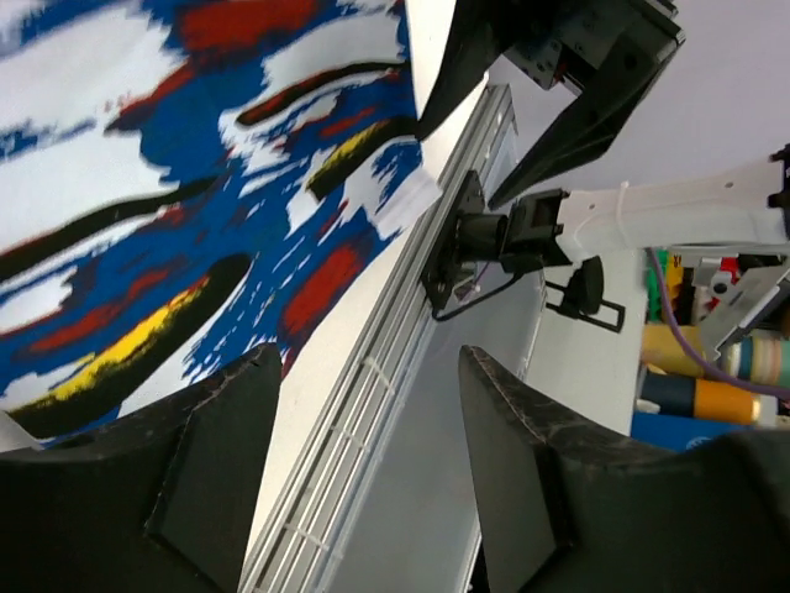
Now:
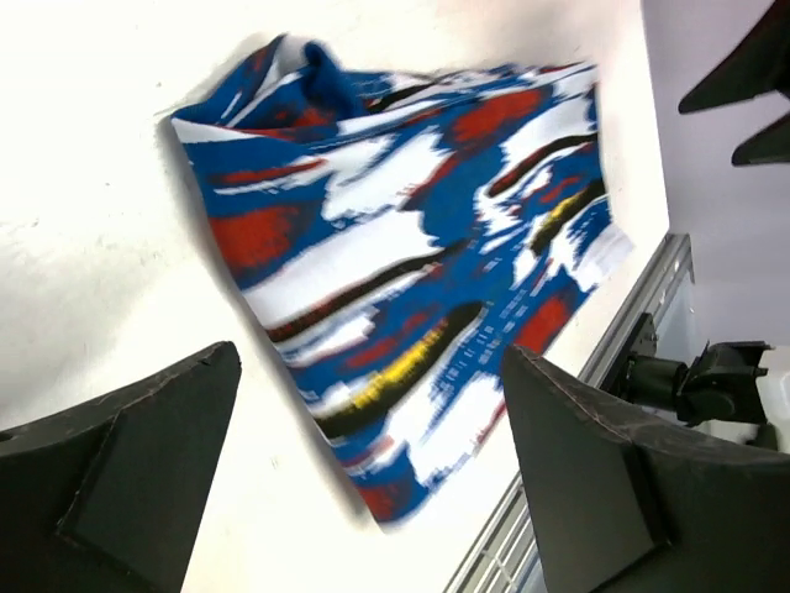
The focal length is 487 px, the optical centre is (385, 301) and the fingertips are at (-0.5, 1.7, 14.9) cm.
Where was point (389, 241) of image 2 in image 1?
[92, 174]
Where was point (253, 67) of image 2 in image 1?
out of view
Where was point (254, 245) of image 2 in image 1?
out of view
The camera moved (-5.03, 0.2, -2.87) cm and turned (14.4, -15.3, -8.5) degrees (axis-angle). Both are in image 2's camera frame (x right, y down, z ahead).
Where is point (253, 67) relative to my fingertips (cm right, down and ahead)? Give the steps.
Same point in image 1: out of view, so can't triangulate
Depth by eye ≈ 22.1 cm
Right of the camera = (x - centre x) * depth / focal length = (253 - 385) * 22.1 / 487 = -6.0 cm
Down from the camera = (y - centre y) * depth / focal length = (67 - 301) * 22.1 / 487 = -10.6 cm
Offset = (right, down, depth) - fingertips = (-6.0, -10.6, 22.1) - (-0.5, 1.7, 14.9) = (-5.5, -12.3, 7.2) cm
Would closing now pinch that exact spot? no
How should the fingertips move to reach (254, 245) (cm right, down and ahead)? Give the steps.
Same point in image 1: out of view, so can't triangulate
Depth by eye ≈ 22.1 cm
Right of the camera = (x - centre x) * depth / focal length = (254 - 385) * 22.1 / 487 = -5.9 cm
Down from the camera = (y - centre y) * depth / focal length = (245 - 301) * 22.1 / 487 = -2.5 cm
Offset = (right, down, depth) - fingertips = (-5.9, -2.5, 22.1) - (-0.5, 1.7, 14.9) = (-5.4, -4.2, 7.2) cm
Would closing now pinch that exact spot? no
